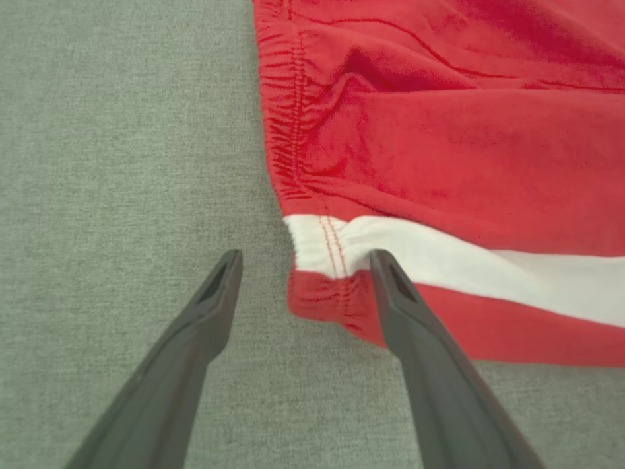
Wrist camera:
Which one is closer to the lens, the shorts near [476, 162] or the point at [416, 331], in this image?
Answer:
The point at [416, 331].
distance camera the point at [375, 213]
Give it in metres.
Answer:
0.120 metres.
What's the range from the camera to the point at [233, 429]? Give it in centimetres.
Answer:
11.5 centimetres.
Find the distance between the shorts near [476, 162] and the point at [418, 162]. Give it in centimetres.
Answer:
2.3 centimetres.
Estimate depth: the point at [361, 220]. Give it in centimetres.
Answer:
11.5 centimetres.
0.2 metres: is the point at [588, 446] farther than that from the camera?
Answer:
No.
